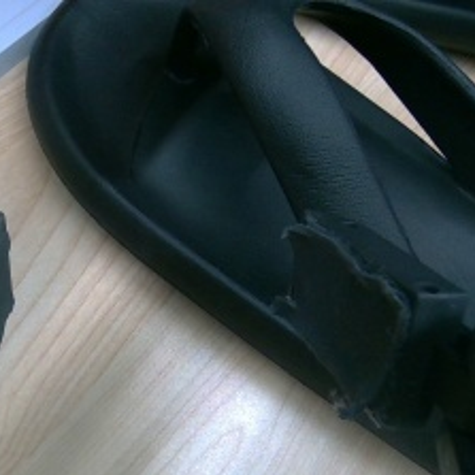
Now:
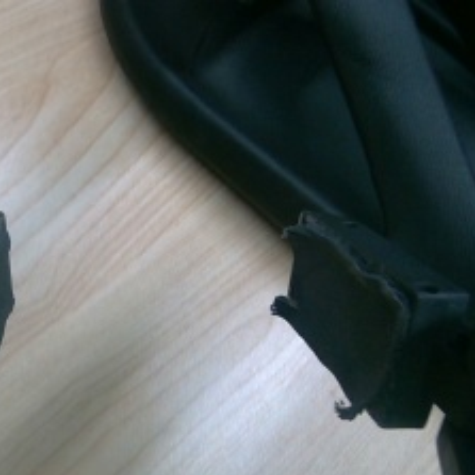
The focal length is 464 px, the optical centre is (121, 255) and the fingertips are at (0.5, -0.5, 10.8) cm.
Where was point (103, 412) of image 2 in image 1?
out of view
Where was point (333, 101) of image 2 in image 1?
[270, 194]
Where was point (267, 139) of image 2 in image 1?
[214, 248]
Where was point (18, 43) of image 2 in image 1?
out of view
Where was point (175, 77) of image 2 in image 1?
[111, 186]
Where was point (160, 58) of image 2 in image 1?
[94, 166]
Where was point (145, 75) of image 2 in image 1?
[80, 185]
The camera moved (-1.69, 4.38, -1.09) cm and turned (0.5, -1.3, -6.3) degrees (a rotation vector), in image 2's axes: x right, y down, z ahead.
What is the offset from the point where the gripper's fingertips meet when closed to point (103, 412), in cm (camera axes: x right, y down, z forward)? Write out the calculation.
Match in image 1: out of view, so can't triangulate
Estimated depth ≈ 15.0 cm
Right of the camera = (x − centre x) × depth ÷ focal length = (103 − 121) × 15.0 ÷ 464 = -0.6 cm
Down from the camera = (y − centre y) × depth ÷ focal length = (412 − 255) × 15.0 ÷ 464 = 5.1 cm
From the fingertips = (right, down, depth) − fingertips = (-0.6, 5.1, 15.0) − (0.5, -0.5, 10.8) = (-1.1, 5.6, 4.2) cm
Would the fingertips close on that exact spot? no
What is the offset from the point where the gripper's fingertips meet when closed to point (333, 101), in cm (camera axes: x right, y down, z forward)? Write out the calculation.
Match in image 1: (270, 194)
Lens distortion: small
Without the rotation = (270, 194) rotated by (-0.5, 1.3, 6.3) degrees = (287, 215)
Parallax in y = 215 − 101 = 114 px
Pixels from centre = 215 − 255 = -40 px
Depth = (focal length × move down − pixels from centre × move ahead) ÷ parallax = (464 × 4.38 − (-40) × (-1.09)) ÷ 114 = (2032.32 − 43.6) ÷ 114 = 1988.72 ÷ 114 = 17.4 cm
Right of the camera = (x − centre x) × depth ÷ focal length = (333 − 121) × 17.4 ÷ 464 = 7.9 cm
Down from the camera = (y − centre y) × depth ÷ focal length = (101 − 255) × 17.4 ÷ 464 = -5.8 cm
From the fingertips = (right, down, depth) − fingertips = (7.9, -5.8, 17.4) − (0.5, -0.5, 10.8) = (7.4, -5.3, 6.6) cm
Would the fingertips close on that exact spot? no
